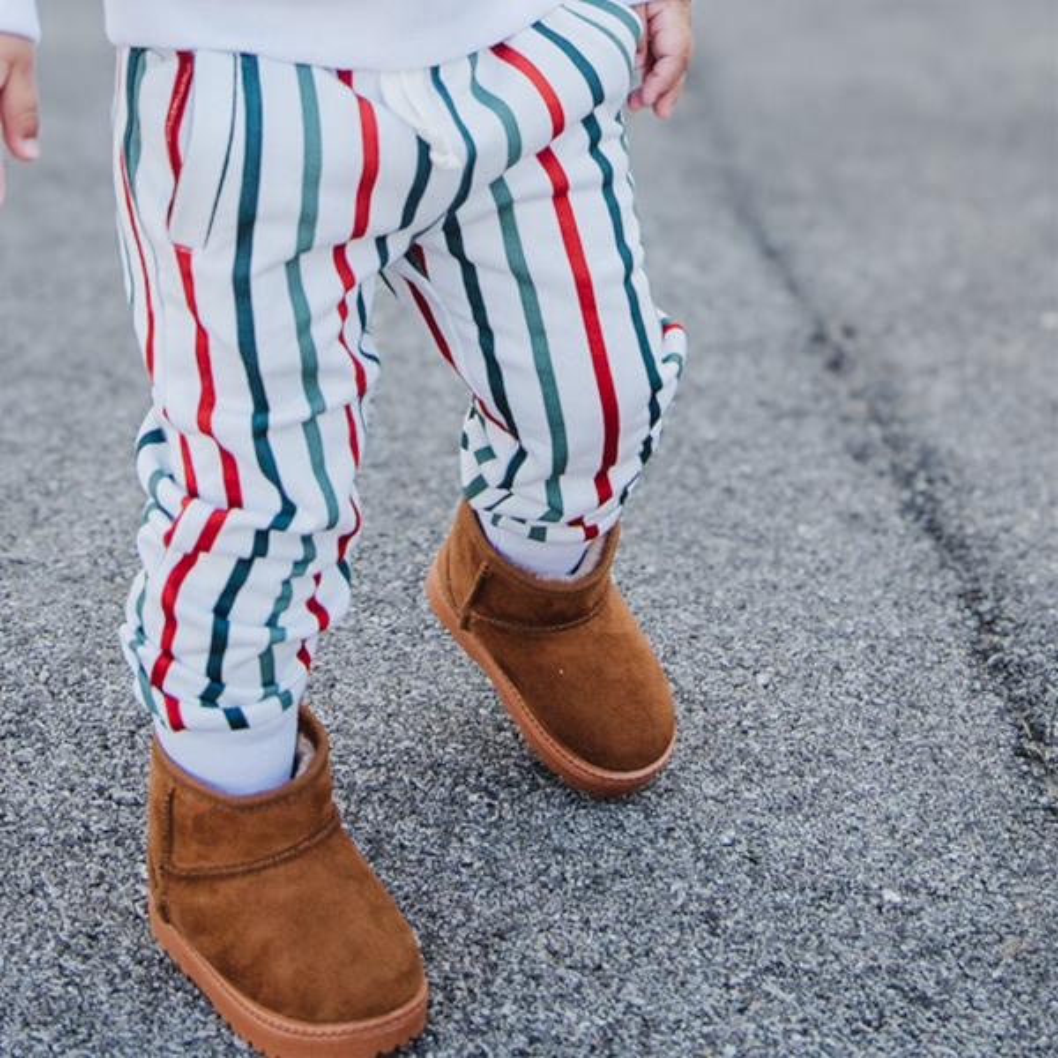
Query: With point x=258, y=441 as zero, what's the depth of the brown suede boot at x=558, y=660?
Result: Just about 15 centimetres.
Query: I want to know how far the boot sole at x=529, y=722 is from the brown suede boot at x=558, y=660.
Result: That's roughly 3 centimetres.
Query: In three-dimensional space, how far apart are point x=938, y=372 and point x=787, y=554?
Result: That's roughly 27 centimetres.
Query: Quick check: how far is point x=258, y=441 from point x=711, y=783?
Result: Best guess: 28 centimetres.
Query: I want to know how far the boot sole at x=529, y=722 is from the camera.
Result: Close to 89 centimetres.
